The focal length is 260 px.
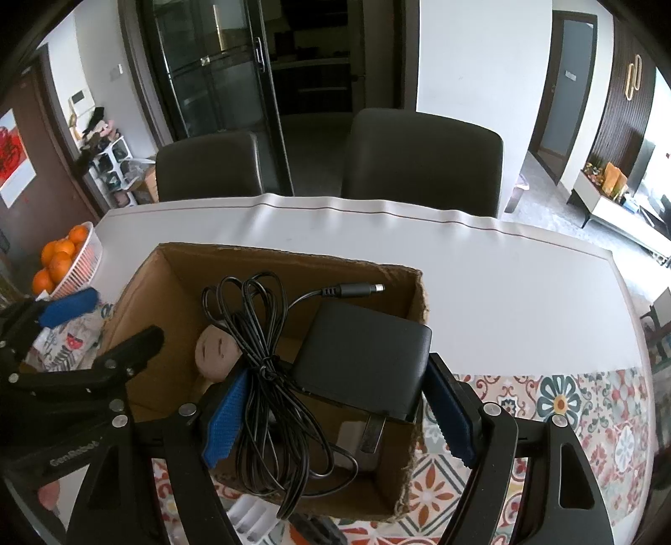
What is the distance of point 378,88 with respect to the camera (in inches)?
40.58

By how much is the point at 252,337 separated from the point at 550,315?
40.3 centimetres

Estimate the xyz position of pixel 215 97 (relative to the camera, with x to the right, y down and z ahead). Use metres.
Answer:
(-0.714, -1.111, 1.062)

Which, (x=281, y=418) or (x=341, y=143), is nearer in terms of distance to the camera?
(x=281, y=418)

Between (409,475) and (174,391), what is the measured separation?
25.8 centimetres

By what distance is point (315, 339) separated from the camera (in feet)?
0.33

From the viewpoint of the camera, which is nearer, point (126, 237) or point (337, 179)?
point (126, 237)

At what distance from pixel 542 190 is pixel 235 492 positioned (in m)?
2.83

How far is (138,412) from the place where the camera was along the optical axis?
6.33 inches

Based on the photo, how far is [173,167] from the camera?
0.52 meters

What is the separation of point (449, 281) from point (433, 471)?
246 millimetres

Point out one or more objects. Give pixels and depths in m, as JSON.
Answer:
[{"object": "white table", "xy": [503, 293], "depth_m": 0.322}, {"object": "black power adapter", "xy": [365, 356], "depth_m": 0.096}]

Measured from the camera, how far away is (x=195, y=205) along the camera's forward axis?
495 millimetres

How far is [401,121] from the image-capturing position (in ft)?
1.60

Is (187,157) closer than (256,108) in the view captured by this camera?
Yes

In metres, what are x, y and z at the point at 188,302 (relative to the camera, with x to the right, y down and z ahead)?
(-0.168, 0.015, 0.255)

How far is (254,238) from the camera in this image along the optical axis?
0.41 meters

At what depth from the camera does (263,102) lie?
106.9 centimetres
